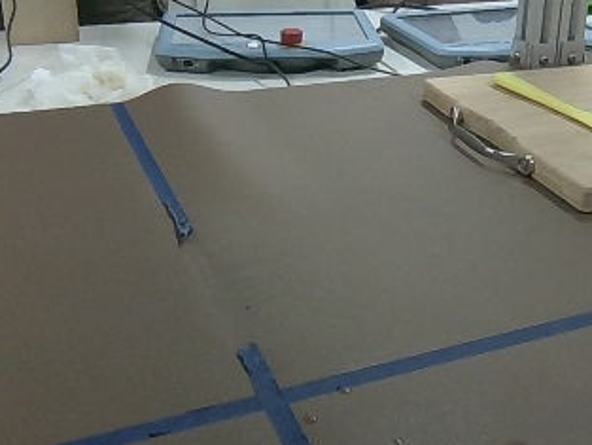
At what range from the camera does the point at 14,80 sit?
1114 millimetres

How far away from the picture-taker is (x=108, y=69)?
104.0 centimetres

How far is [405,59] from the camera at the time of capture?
1.199 meters

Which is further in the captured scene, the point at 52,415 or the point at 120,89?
the point at 120,89

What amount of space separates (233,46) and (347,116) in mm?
484

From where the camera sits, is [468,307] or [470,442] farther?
[468,307]

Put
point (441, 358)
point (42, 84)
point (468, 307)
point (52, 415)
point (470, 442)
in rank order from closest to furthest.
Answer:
point (470, 442), point (52, 415), point (441, 358), point (468, 307), point (42, 84)

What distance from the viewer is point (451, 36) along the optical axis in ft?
3.946

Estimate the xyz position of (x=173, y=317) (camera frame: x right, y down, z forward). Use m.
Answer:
(-0.058, 0.045, 0.435)

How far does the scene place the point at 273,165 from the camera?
0.601 m

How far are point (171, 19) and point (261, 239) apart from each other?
2.738 ft

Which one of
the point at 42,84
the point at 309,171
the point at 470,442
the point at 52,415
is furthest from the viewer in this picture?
the point at 42,84

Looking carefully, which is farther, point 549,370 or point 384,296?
point 384,296

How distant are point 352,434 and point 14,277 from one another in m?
0.210

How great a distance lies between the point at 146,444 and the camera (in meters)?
0.353

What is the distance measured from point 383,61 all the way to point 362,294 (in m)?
0.788

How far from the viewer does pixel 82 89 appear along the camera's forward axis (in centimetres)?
101.0

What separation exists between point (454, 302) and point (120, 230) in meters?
0.198

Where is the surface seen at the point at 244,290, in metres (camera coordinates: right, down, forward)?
(-0.025, 0.034, 0.455)

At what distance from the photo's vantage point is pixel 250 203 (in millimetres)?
548

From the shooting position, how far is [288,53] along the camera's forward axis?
1121 mm

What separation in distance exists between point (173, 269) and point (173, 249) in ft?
0.080

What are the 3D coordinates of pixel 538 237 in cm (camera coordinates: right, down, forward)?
(14.1, 0.9, 50.1)
